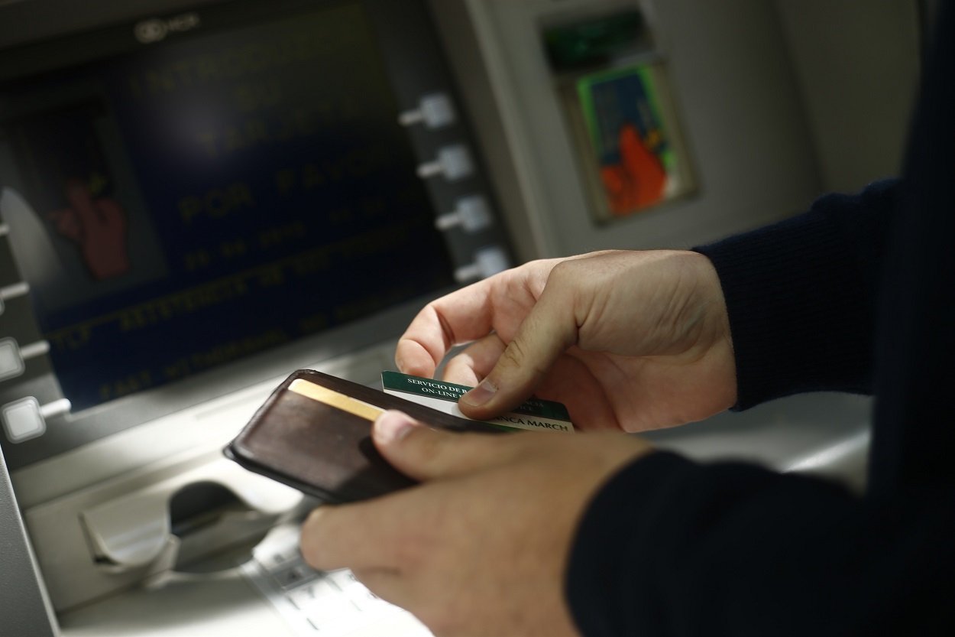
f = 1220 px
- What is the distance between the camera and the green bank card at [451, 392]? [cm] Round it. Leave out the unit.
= 51
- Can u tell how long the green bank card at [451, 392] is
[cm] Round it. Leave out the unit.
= 8
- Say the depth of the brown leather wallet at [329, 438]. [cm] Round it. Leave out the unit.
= 44
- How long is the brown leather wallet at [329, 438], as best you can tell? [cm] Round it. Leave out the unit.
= 10
